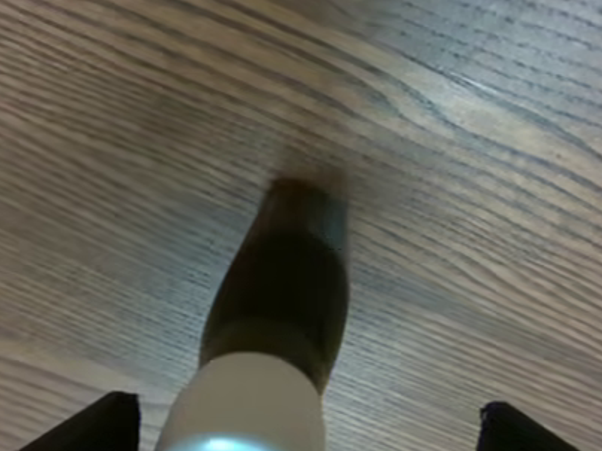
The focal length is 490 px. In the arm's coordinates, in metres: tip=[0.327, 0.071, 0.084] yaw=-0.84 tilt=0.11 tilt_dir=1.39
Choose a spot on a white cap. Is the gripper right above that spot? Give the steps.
White cap: pixel (240, 445)
Where the gripper would land: (302, 419)
Offset right in the image ≈ -0.008 m
Offset up in the image ≈ 0.010 m (as if seen from straight overhead; perspective puts the point's pixel below the landing spot)
Image right, in the arm's axes = (cos(yaw), sin(yaw)) = (cos(-0.84), sin(-0.84)) = (0.667, -0.745)
Image up, in the arm's axes = (-sin(yaw), cos(yaw)) = (0.745, 0.667)
Move = offset right × image right + offset up × image up = -0.008 × (0.667, -0.745) + 0.010 × (0.745, 0.667) = (0.002, 0.013) m
New position = tip + move = (0.327, 0.071) + (0.002, 0.013) = (0.329, 0.084) m
Distance to move = √(0.002² + 0.013²) = 0.013 m
Lined up (within 0.02 m)? 0.013 < 0.02, so yes
